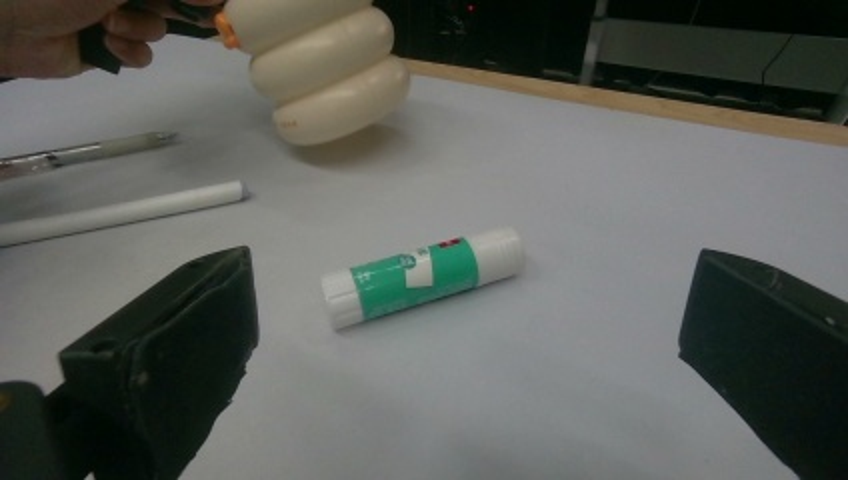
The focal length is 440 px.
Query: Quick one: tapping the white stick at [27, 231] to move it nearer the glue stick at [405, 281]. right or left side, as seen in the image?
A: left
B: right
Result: A: left
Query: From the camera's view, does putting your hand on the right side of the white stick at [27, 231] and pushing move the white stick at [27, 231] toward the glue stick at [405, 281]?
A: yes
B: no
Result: B: no
